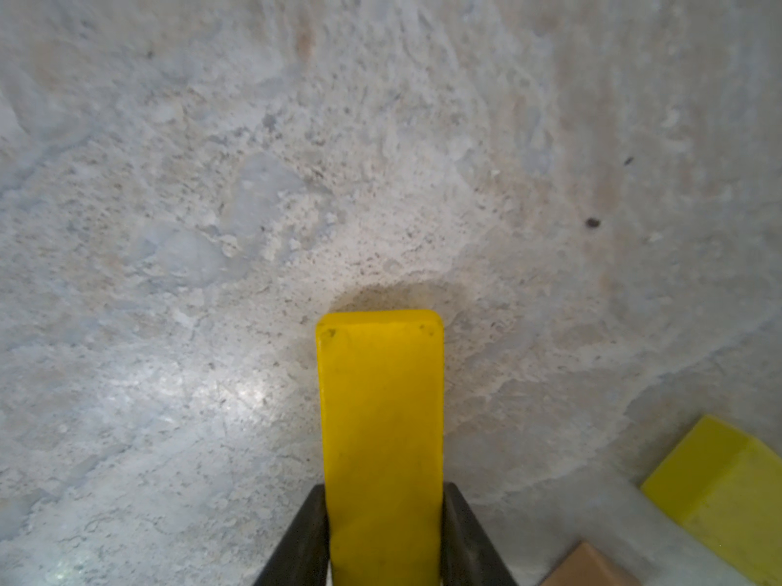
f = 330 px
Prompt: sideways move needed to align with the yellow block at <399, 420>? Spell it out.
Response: Right by four millimetres

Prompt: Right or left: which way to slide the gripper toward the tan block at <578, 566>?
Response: Right

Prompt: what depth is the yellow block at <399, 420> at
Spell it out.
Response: Seventy-six millimetres

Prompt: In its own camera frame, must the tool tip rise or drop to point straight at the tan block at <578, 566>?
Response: Down

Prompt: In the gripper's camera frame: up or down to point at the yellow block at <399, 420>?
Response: Up

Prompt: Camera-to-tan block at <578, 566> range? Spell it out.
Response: One hundred millimetres

